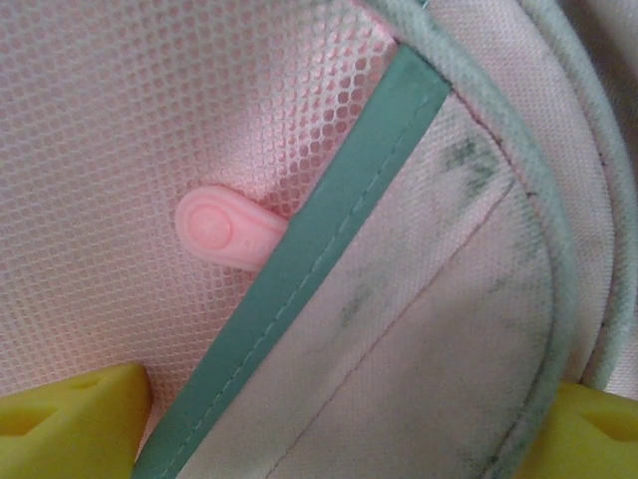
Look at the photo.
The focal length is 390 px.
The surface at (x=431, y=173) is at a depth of 2.9in.
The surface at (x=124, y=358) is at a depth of 3.6in.
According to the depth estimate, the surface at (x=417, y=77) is 2.7in from the camera.
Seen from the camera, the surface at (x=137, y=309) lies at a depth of 3.4in.
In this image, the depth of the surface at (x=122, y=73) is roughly 2.8in.
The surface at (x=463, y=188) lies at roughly 2.9in from the camera.
